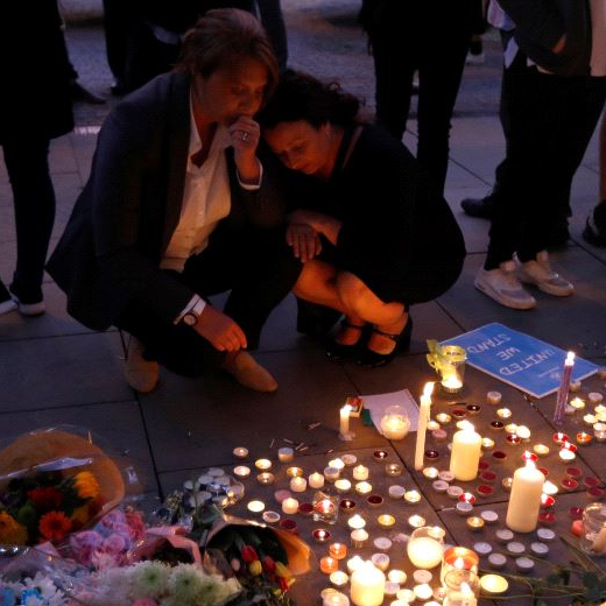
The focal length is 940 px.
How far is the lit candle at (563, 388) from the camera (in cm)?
288.1
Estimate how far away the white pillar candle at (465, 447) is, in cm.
262.5
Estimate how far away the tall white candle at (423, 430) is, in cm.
260.4
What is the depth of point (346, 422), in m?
2.830
